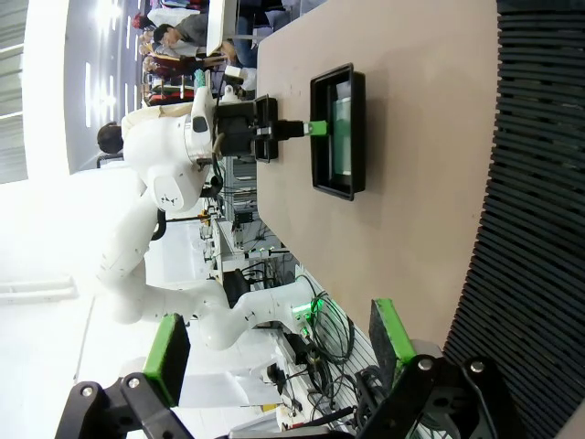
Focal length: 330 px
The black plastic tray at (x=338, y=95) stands 4.9 cm high.
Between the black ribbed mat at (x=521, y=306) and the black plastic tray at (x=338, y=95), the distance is 41.1 cm.
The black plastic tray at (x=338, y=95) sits 50.9 cm from the camera.
